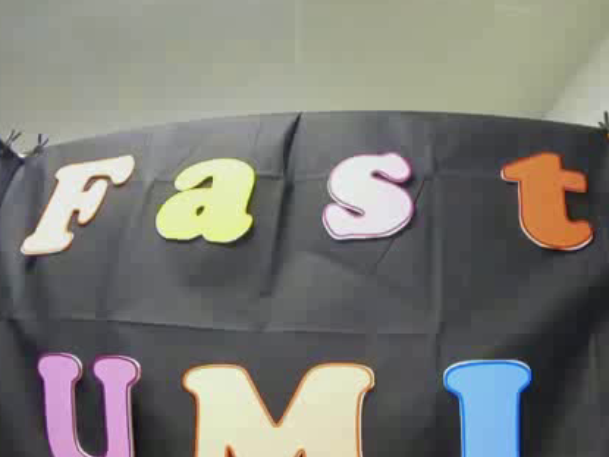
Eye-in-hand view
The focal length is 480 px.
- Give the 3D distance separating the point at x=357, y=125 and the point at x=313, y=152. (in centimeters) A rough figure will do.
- 15 cm
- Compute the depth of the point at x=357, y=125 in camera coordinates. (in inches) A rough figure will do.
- 50 in
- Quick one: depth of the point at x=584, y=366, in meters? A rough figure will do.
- 0.78 m
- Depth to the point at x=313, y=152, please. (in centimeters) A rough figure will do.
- 123 cm
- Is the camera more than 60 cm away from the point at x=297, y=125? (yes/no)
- yes
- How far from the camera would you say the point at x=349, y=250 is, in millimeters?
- 1031 mm
